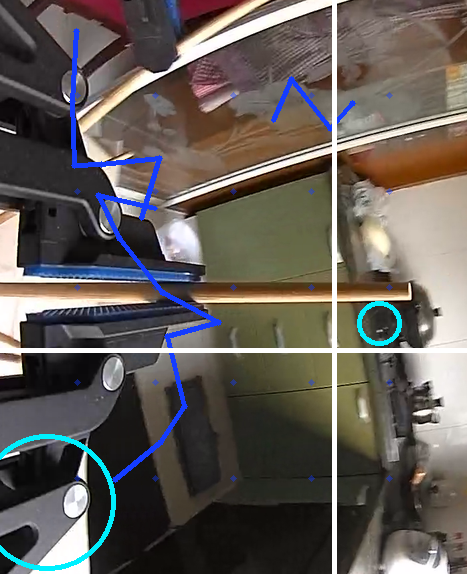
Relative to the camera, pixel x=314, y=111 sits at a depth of 46.3 in.
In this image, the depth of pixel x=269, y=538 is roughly 45.7 in.
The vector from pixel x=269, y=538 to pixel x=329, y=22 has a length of 57.4 in.
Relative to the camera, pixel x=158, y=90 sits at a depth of 37.3 in.
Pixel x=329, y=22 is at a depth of 29.3 in.
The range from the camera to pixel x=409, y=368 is 76.3 in.
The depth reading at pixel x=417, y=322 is 62.1 in.
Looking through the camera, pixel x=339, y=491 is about 54.9 in away.
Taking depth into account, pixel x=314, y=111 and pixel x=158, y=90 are 19.6 in apart.
